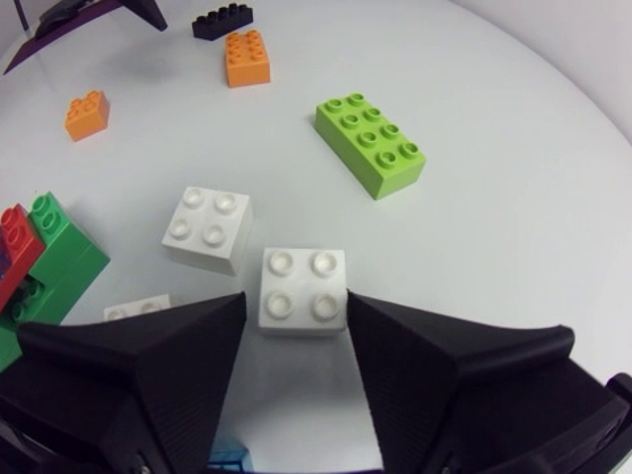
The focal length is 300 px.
[request] Set the gripper width for the white brick: how wide is it, in mm? Roughly is fine.
[reply] 32
[request] From the camera, how far is the white brick, in mm? Roughly is fine.
[reply] 107
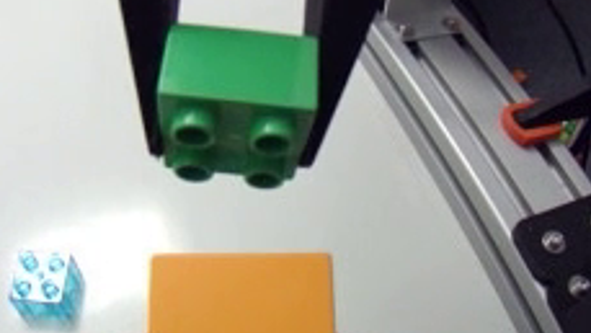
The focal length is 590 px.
[request] Set the gripper width for the small green plastic duplo brick: how wide is it, in mm? Roughly is fine.
[reply] 30
[request] From the camera, how far is the small green plastic duplo brick, in mm? Roughly is fine.
[reply] 111
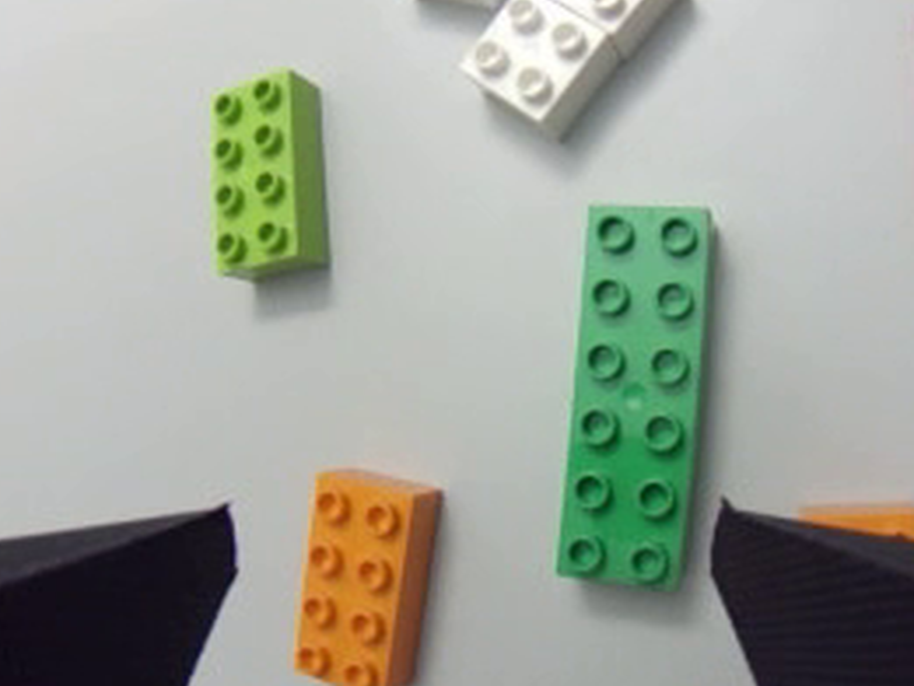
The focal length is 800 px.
[request] Set the gripper width for the long green brick at pixel (642, 390): how wide is it, in mm? Roughly is fine.
[reply] 32
[request] From the camera, how far is the long green brick at pixel (642, 390), in mm? Roughly is fine.
[reply] 190
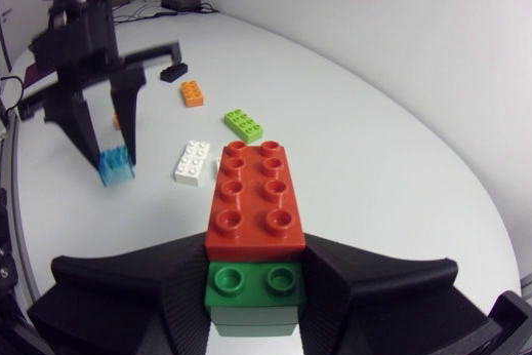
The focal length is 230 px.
[request] From the camera, how far is the white brick at pixel (192, 162), in mm? Roughly is fine.
[reply] 299
